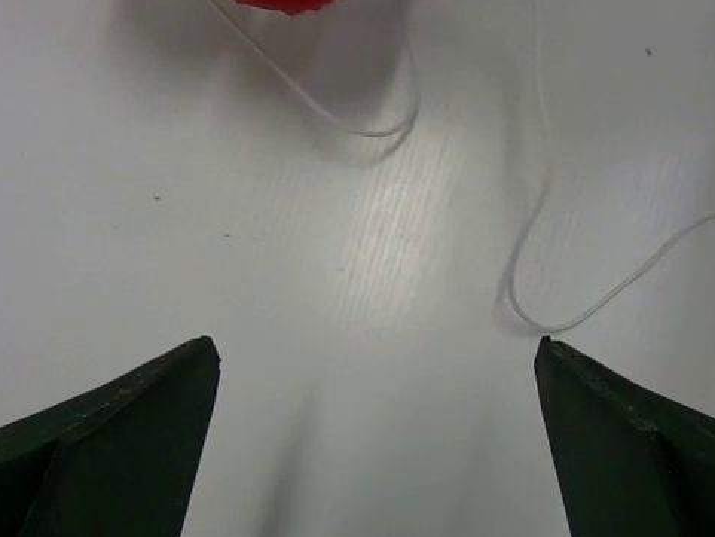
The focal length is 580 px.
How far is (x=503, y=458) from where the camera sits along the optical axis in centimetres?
29.9

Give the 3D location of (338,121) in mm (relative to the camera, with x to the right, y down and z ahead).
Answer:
(-10, -82, 330)

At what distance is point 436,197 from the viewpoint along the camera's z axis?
1.052ft

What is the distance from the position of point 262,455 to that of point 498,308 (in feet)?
0.485

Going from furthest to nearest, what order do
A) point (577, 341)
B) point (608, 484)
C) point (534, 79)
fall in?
point (534, 79) > point (577, 341) > point (608, 484)

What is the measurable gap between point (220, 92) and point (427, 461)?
0.233 m

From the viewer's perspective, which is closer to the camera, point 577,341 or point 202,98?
point 577,341

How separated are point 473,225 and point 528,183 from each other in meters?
0.039

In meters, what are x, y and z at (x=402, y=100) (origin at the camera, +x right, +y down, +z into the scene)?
(0.025, -0.094, 0.329)

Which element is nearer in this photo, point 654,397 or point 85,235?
point 654,397

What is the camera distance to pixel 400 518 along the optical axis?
29.8 cm

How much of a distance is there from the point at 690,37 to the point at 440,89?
148mm

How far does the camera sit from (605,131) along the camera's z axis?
1.047 ft

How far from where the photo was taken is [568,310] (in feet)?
1.007

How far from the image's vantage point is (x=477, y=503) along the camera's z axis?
0.296 meters

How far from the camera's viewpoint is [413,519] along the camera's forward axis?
0.977 ft

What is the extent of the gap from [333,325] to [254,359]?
0.150ft

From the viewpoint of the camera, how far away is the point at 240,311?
31.9 centimetres

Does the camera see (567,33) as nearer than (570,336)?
No

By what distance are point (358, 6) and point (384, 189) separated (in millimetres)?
109

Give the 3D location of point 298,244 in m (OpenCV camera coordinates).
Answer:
(-0.032, -0.013, 0.322)

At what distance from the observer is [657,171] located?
31.4cm

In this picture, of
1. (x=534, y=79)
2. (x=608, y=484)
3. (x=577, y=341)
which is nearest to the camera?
(x=608, y=484)
